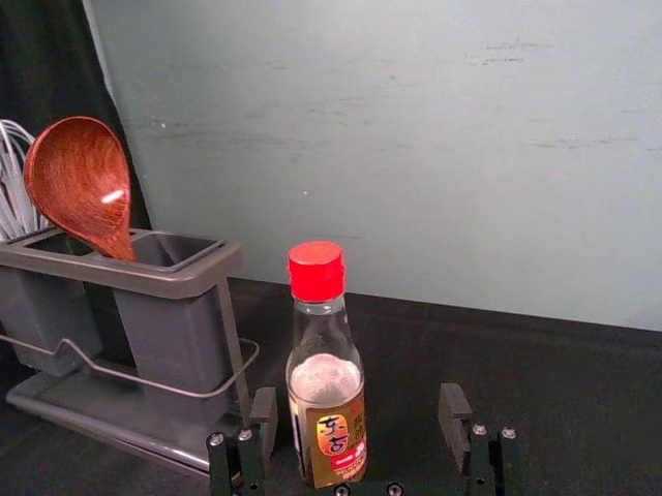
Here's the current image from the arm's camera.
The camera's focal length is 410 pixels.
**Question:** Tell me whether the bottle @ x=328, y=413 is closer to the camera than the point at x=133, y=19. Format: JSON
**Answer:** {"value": true}

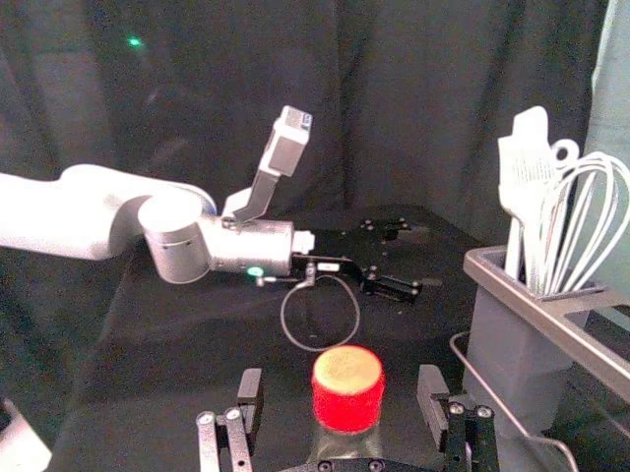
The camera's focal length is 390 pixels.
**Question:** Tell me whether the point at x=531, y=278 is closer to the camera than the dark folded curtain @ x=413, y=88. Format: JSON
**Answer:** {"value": true}

